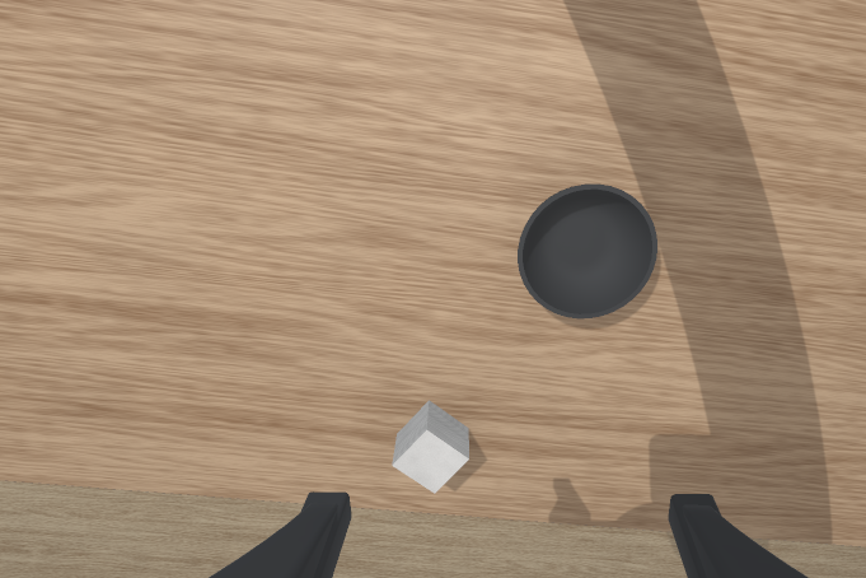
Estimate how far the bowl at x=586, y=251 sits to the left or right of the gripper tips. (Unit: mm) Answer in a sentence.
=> I need to move sideways to line up with the bowl at x=586, y=251, and the move is 49 mm to the right.
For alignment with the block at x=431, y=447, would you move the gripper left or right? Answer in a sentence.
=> With the gripper as reference, the block at x=431, y=447 sits to the left.
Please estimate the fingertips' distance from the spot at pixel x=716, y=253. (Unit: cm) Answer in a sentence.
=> The spot at pixel x=716, y=253 sits 29.6 cm from the gripper's fingertips.
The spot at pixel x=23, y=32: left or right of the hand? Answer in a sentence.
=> For alignment with the spot at pixel x=23, y=32, the direction of travel is left.
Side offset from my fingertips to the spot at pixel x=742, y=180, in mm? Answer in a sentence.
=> The lateral offset of the spot at pixel x=742, y=180 from the gripper fingertips is 142 mm to the right.
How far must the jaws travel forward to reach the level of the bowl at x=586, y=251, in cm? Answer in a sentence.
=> Depth-wise, along the approach, the bowl at x=586, y=251 lies in front of the fingers by 25.3 cm.
